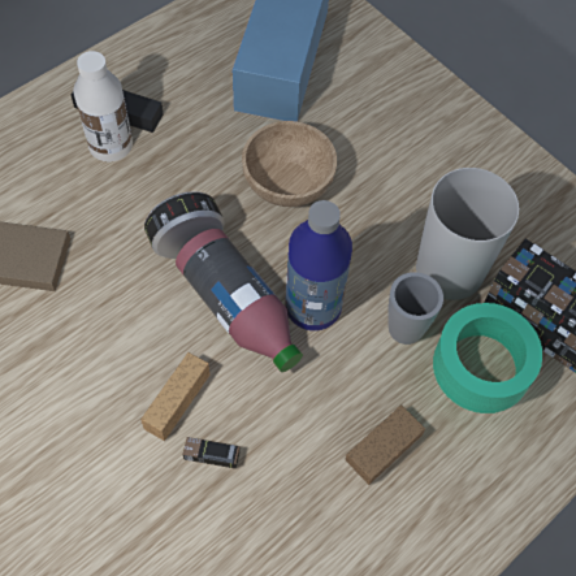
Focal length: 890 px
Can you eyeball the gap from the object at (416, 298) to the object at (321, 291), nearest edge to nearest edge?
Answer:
47 mm
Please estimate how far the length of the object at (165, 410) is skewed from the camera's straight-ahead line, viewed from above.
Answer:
27°
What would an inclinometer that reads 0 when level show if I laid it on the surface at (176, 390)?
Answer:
0°
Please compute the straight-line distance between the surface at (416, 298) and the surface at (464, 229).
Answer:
116 mm
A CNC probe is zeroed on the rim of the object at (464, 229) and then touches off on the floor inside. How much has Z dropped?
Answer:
134 mm
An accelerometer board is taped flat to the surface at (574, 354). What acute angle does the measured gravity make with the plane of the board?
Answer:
0°
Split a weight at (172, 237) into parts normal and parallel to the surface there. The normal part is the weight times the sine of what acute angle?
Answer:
0°
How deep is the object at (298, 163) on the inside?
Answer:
44 mm
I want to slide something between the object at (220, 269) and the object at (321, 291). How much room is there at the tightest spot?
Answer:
7 mm
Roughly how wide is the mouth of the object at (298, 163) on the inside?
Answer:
103 mm
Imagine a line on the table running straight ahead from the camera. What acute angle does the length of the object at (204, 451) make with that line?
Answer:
83°
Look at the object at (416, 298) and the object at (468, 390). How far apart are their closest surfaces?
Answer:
13 mm
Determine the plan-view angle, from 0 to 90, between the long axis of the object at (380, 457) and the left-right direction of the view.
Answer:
42°
